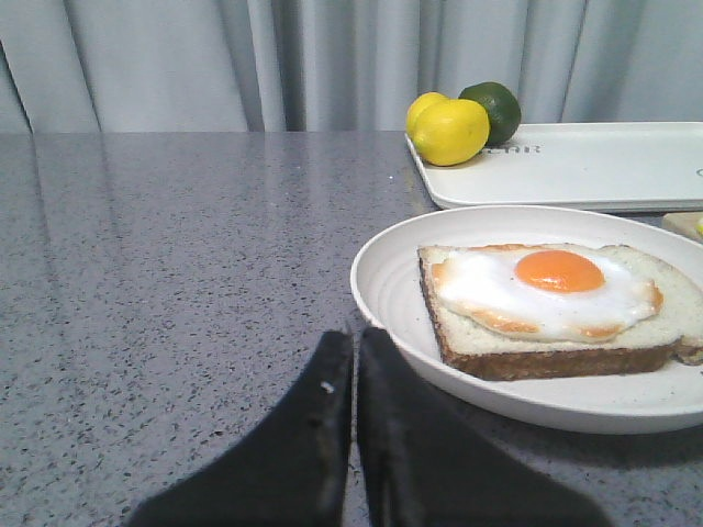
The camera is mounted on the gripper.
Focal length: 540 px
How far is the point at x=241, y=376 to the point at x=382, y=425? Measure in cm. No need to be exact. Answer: 18 centimeters
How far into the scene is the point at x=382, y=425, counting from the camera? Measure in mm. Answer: 83 millimeters
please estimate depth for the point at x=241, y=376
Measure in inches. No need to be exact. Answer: 10 inches
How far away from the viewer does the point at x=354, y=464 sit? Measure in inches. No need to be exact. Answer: 8 inches
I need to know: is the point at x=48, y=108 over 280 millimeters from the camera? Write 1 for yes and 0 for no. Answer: 1
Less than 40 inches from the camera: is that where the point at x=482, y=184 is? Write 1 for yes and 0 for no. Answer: 1
